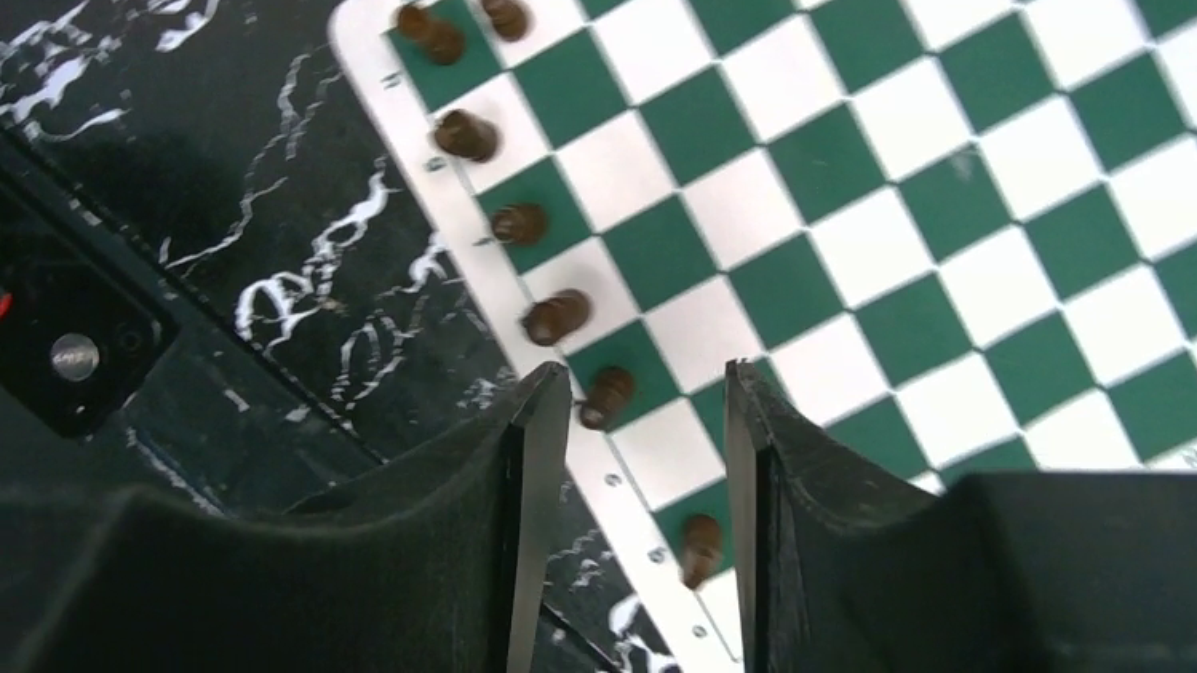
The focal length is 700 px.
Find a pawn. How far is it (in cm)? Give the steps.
Position in the image: (609, 397)
Edge pixels: (584, 426), (625, 371)
Size in pixels = √((625 - 584)² + (426 - 371)²) = 69 px
True size ≈ 2.7 cm
Depth = focal length × true size / size in pixels = 700 × 2.7 / 69 = 27.4 cm
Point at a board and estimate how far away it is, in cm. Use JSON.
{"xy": [924, 152], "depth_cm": 26.8}
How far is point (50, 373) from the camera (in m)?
0.29
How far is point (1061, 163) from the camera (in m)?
0.27
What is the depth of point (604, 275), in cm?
27.9
